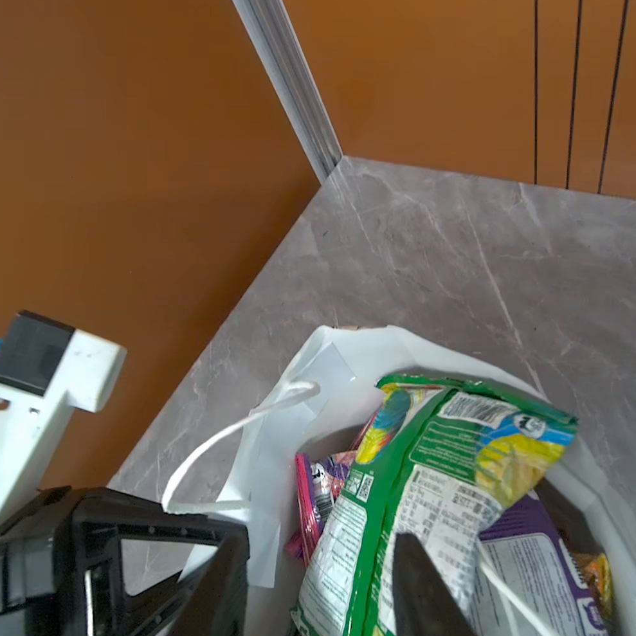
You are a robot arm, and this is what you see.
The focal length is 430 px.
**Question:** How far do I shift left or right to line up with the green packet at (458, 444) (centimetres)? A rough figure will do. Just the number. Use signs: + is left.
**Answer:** -6

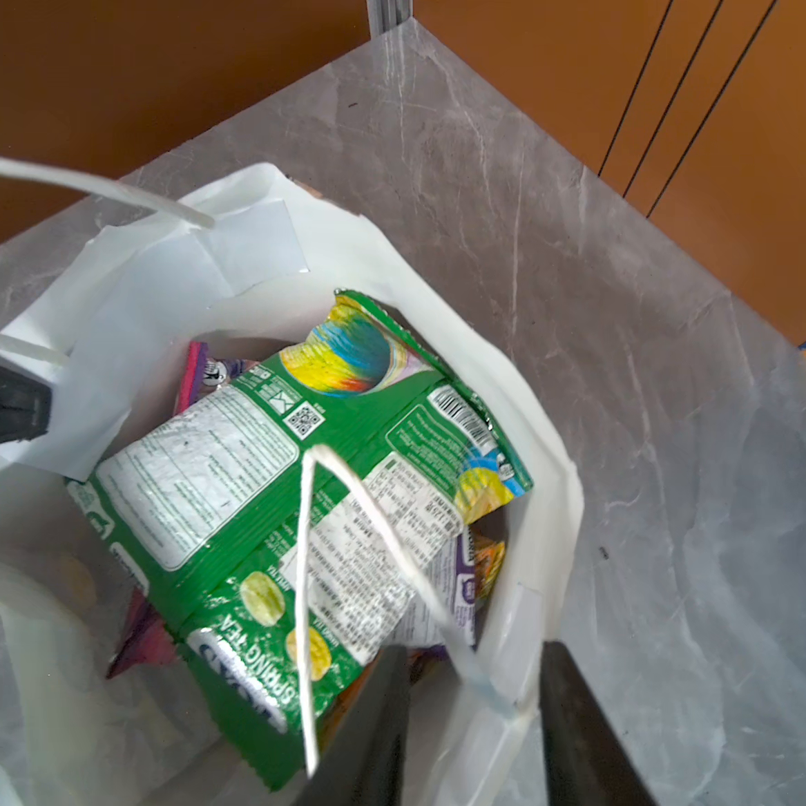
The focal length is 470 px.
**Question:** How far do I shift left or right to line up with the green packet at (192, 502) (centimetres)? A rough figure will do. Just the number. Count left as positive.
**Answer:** +10

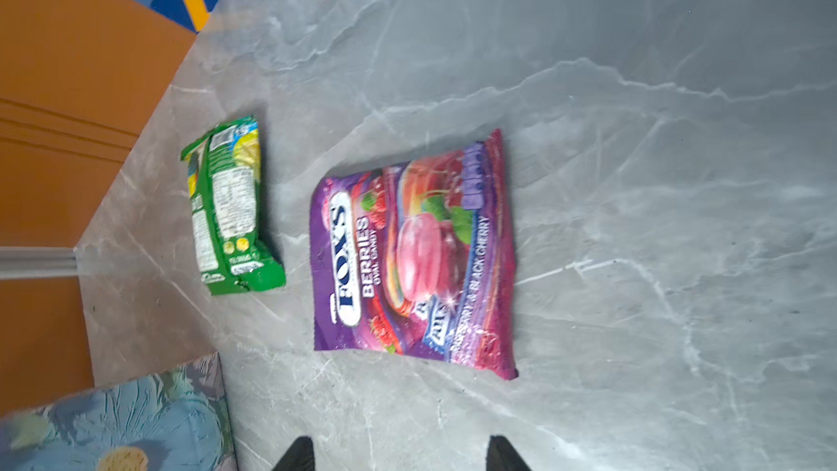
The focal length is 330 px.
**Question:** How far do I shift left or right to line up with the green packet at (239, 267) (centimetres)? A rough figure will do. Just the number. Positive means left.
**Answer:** +15

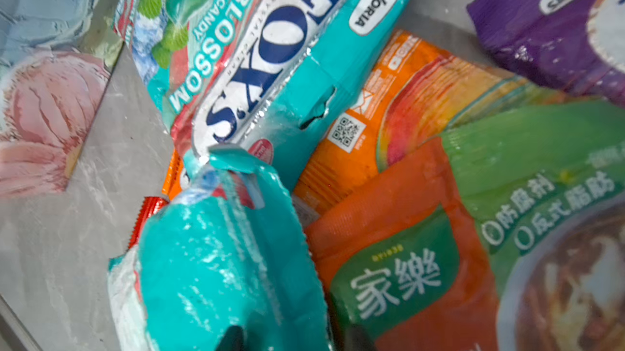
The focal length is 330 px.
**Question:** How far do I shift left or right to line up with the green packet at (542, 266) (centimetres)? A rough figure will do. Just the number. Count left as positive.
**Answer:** -7

